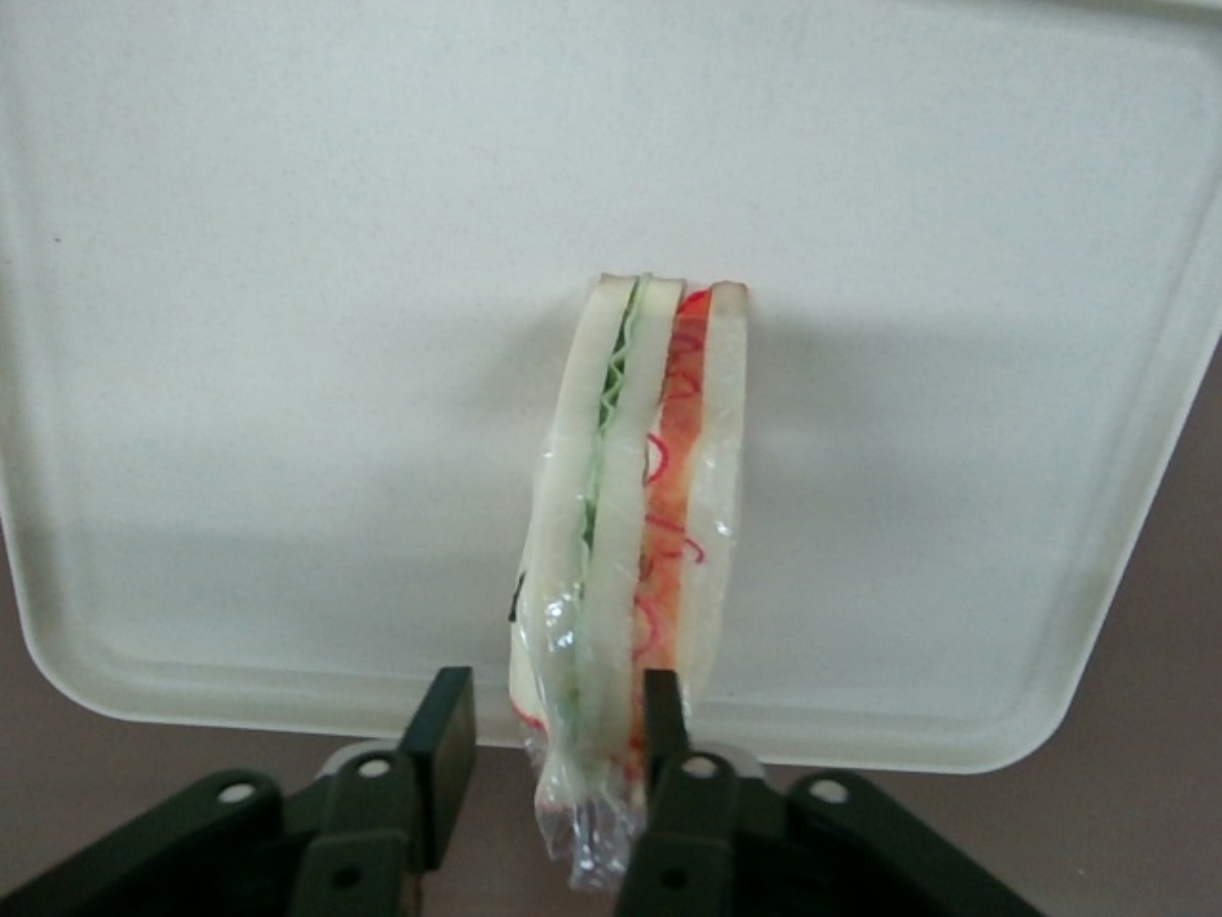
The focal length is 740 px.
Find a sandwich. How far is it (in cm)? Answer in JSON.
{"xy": [632, 516], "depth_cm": 16.3}
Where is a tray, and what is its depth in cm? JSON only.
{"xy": [287, 346], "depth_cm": 23.1}
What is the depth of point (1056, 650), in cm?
27.7
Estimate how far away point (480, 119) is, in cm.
21.0
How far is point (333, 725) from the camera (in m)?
0.278
